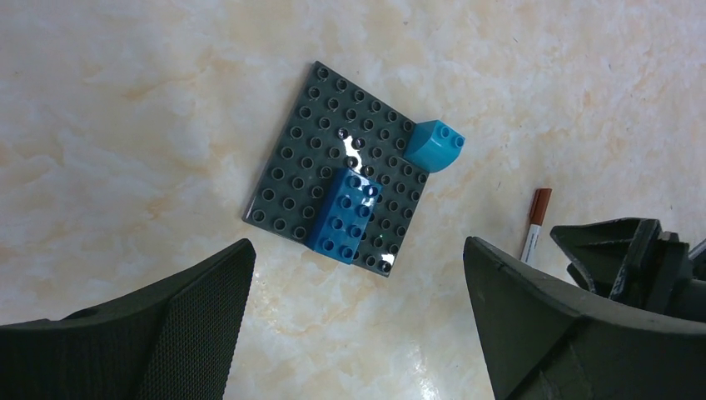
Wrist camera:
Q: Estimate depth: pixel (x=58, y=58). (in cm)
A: Depth: 20.6 cm.
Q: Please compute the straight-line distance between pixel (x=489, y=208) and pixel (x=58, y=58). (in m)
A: Around 0.350 m, point to point.
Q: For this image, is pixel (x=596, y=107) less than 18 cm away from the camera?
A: nope
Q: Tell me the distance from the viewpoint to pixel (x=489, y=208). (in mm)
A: Roughly 356 mm.
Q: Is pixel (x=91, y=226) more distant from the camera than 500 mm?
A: nope
